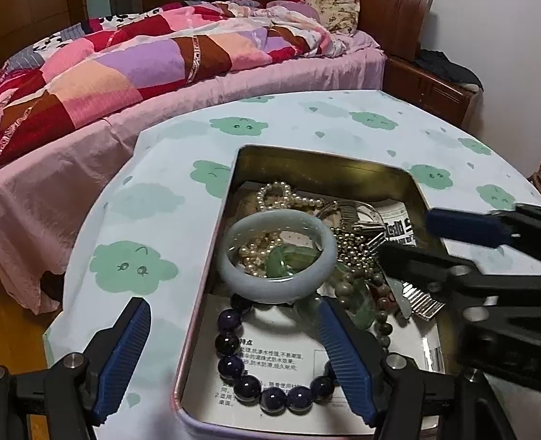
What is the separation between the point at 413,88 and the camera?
1370mm

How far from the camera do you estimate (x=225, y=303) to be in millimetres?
170

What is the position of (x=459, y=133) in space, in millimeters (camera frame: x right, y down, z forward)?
(321, -143, 397)

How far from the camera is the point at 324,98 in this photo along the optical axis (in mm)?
403

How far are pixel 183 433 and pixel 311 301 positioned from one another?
0.328ft

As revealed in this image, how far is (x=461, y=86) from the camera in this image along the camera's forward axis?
122.6 centimetres

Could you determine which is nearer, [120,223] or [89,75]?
[120,223]

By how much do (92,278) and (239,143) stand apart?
0.201m

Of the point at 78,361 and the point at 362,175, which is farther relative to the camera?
the point at 362,175

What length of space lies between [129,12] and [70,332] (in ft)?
11.638

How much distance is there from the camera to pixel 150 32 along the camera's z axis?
869mm

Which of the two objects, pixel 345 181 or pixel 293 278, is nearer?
pixel 293 278

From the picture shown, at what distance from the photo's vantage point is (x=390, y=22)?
4.382 feet

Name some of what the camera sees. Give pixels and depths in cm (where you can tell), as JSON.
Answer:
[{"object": "dark purple bead bracelet", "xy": [263, 378]}, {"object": "bed", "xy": [154, 56], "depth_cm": 71.4}, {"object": "pale jade bangle", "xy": [277, 261]}, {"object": "open metal tin", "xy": [329, 162], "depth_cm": 23.3}, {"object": "round table", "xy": [154, 225], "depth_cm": 20.9}]

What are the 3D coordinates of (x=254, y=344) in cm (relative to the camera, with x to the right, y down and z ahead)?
(-0.8, 7.1, 15.5)

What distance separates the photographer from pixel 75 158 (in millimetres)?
585

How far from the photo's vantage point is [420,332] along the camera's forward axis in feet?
0.552
